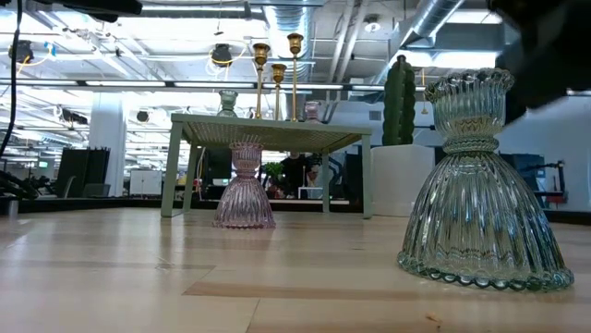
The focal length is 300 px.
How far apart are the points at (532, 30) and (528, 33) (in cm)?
0.4
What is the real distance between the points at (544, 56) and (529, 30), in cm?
8.1
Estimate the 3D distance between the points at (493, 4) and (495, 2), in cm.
0.2
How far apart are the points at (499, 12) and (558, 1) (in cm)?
4.0
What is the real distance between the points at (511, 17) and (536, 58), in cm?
8.3
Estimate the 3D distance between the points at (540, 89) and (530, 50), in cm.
5.8
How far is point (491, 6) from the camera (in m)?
0.266
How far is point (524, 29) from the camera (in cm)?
26.4
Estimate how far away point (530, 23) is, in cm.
25.9
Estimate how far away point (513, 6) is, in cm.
25.7
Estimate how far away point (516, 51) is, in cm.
24.1
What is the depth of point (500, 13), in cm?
26.7
